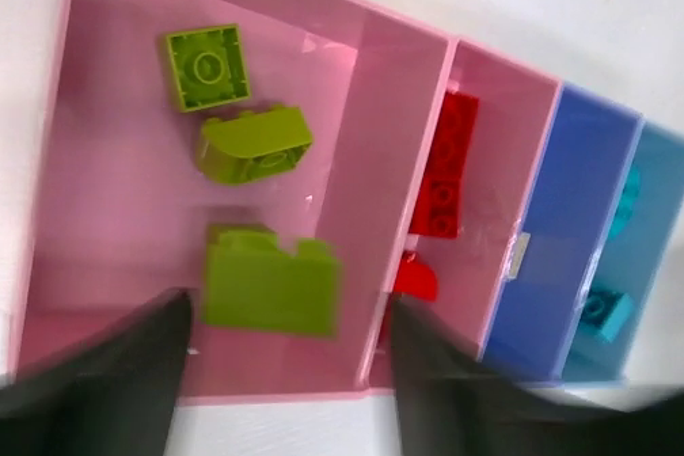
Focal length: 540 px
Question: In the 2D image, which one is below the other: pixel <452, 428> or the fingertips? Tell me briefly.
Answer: Pixel <452, 428> appears below the fingertips in the 2D image.

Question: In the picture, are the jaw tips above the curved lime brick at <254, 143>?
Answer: No.

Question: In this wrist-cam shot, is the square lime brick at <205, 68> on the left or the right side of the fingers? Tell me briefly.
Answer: Left for the square lime brick at <205, 68>.

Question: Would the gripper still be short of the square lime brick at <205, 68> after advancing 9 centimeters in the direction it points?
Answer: yes

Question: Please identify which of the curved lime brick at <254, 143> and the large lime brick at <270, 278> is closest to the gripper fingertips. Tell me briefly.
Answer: The large lime brick is nearer.

